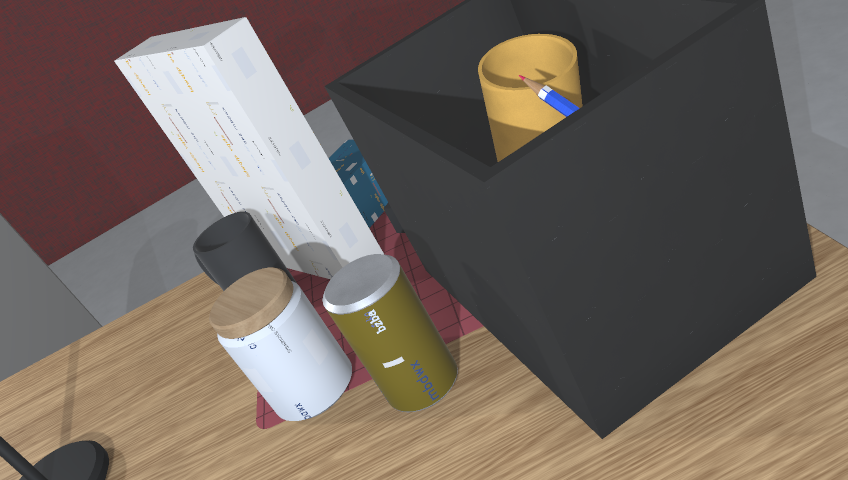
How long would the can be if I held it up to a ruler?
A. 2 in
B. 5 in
B.
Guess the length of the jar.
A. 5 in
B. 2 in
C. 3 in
A.
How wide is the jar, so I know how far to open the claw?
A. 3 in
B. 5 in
A.
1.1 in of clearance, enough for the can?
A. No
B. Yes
A.
